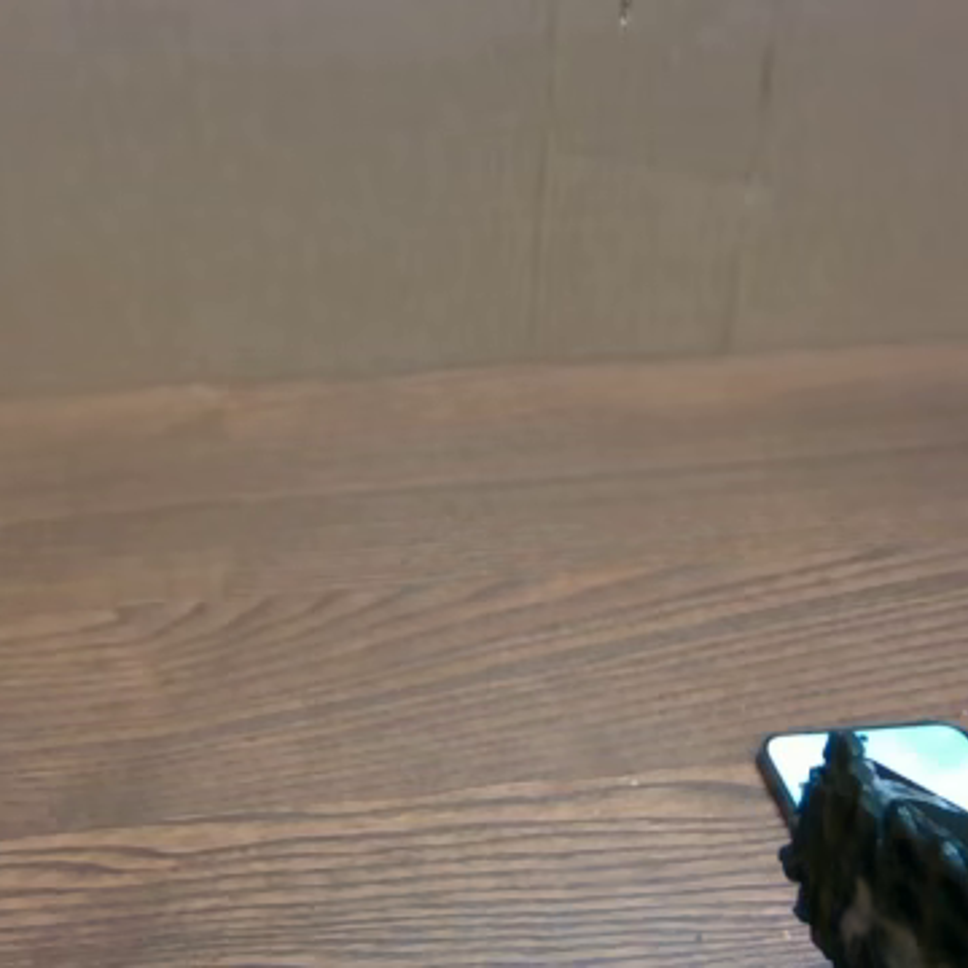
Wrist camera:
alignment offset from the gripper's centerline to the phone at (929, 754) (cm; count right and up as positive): (18.2, -14.2)
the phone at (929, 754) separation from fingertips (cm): 27.9
